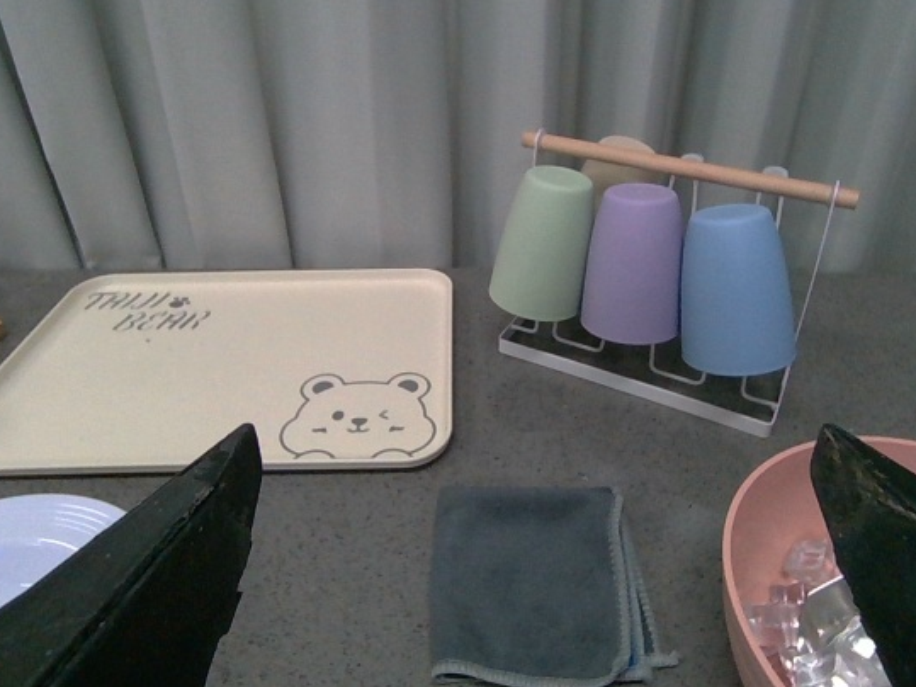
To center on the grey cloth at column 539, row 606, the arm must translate right.
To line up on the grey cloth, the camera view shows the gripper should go down.
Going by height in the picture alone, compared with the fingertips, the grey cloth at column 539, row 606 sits lower.
